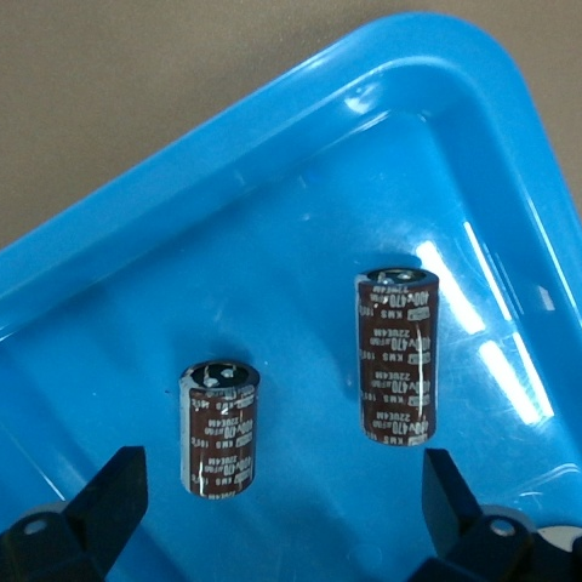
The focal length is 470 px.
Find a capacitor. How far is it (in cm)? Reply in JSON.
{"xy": [398, 297], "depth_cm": 15.4}
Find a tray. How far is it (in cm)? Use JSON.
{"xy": [398, 150], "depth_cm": 16.9}
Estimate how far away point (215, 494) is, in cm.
17.9
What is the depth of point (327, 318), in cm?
18.8
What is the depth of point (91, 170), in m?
0.175
